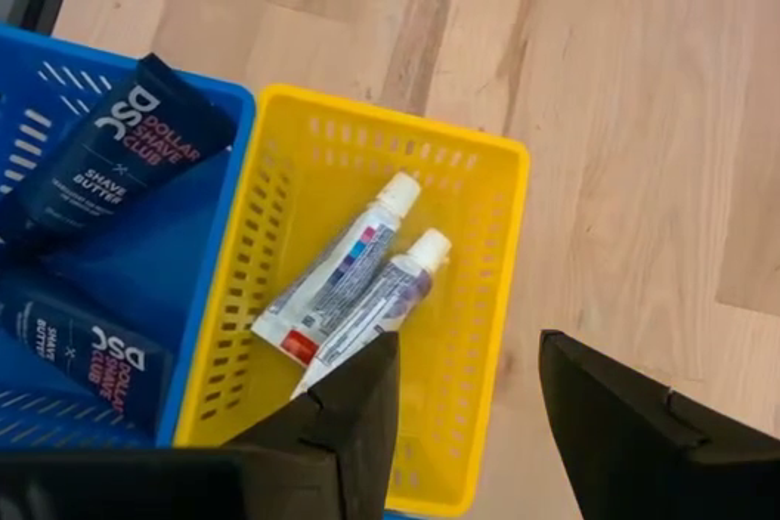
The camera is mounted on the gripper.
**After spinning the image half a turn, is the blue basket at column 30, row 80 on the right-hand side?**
yes

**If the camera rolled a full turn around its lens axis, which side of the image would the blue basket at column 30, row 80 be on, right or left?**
left

